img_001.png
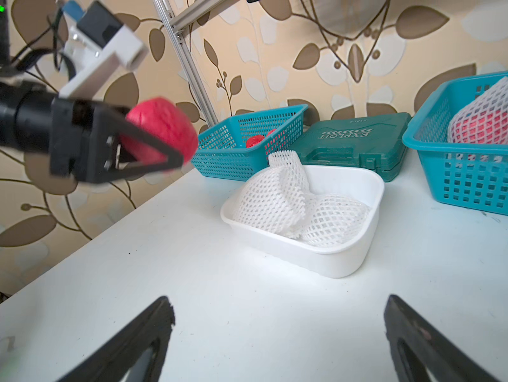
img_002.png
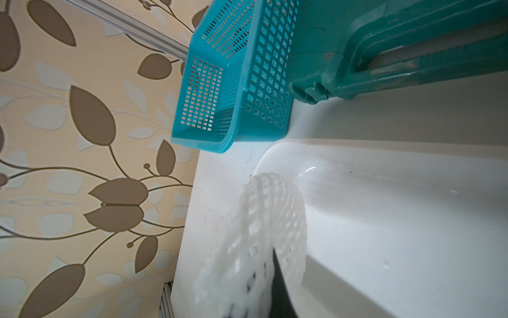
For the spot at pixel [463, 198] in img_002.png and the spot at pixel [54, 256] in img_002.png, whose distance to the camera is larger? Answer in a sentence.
The spot at pixel [54, 256] in img_002.png is deeper.
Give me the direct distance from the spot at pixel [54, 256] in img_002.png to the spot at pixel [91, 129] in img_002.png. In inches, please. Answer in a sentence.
It's about 12.6 inches.
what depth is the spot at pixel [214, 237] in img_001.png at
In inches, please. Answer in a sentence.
It's 17.0 inches away.
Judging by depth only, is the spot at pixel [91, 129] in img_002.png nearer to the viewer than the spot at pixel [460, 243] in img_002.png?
No
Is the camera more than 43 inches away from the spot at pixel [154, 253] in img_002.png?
No
